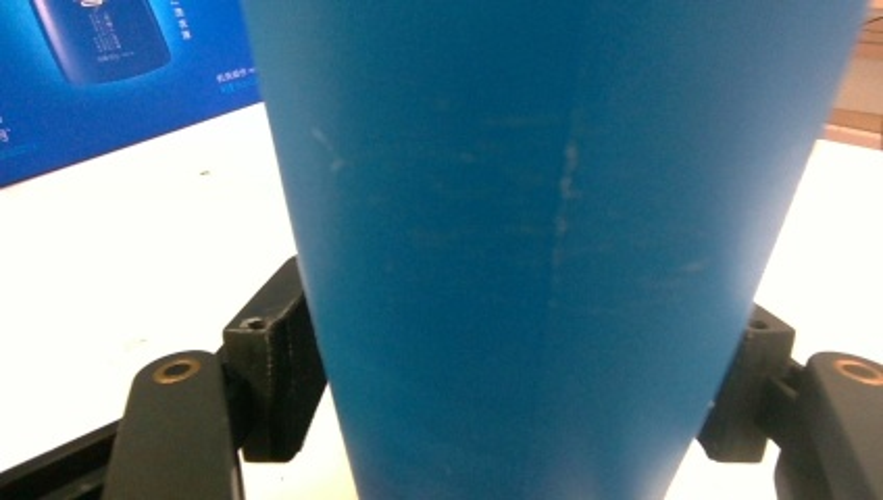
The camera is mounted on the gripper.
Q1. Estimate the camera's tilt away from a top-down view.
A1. about 52°

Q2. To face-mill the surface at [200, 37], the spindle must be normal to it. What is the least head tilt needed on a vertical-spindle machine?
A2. about 89°

